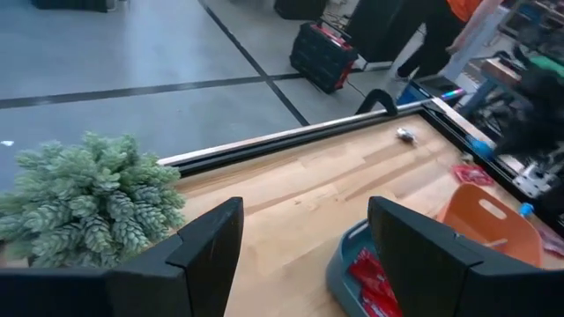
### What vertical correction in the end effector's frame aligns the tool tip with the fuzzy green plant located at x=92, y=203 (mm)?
60 millimetres down

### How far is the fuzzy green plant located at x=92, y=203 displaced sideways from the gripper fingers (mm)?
171 millimetres to the left

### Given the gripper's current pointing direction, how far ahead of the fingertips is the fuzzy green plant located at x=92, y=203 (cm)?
11.4 centimetres

